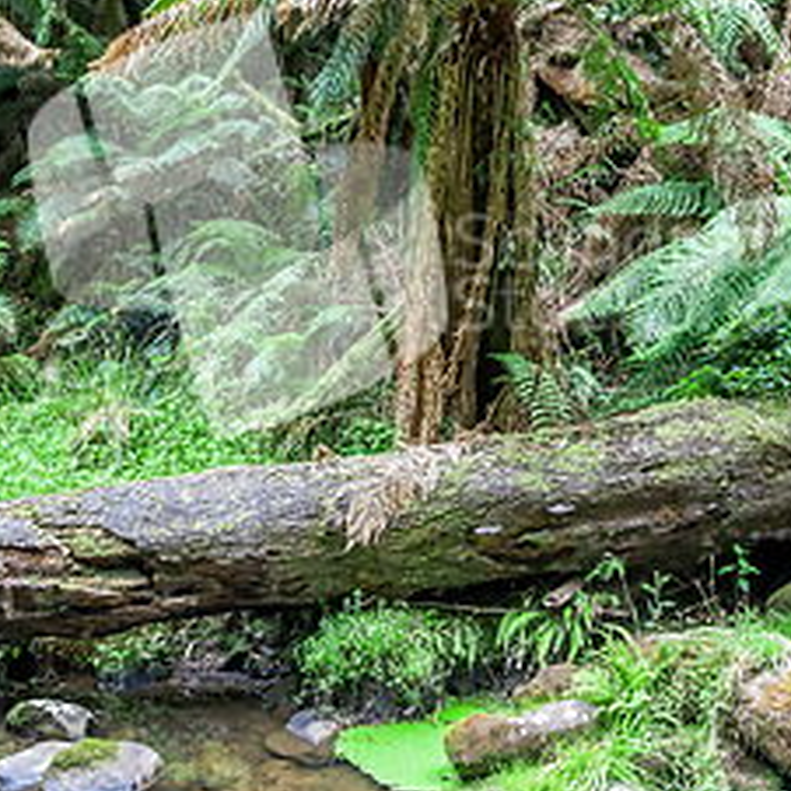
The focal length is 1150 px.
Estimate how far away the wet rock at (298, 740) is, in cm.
364.6
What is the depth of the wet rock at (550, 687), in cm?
367.2
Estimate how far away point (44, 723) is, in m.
3.688
